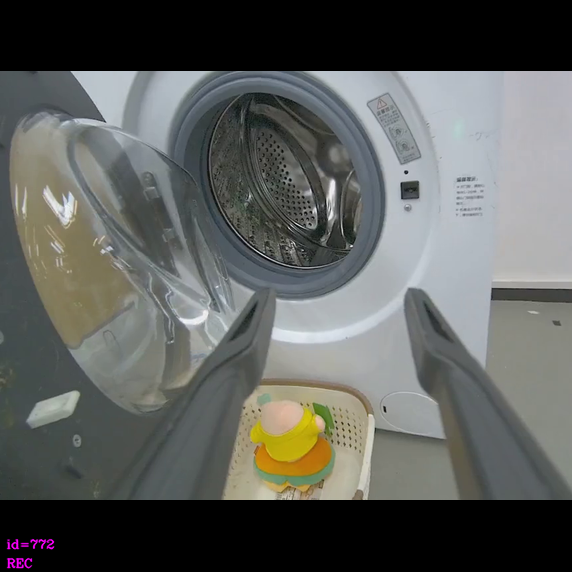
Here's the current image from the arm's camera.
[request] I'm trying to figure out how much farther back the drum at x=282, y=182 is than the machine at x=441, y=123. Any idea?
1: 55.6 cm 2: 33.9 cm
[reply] 1
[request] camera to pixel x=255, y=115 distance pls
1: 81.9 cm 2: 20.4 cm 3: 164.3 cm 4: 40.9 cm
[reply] 1
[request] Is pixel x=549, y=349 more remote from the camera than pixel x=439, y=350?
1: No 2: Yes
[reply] 2
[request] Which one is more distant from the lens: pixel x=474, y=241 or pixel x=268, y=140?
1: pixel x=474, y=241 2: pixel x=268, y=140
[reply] 2
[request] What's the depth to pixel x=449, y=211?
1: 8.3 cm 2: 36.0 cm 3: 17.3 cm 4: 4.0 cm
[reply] 2
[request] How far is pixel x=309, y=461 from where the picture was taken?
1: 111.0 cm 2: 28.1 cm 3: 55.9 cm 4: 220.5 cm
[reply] 3
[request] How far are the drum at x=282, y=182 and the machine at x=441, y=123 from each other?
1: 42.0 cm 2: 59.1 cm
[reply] 2
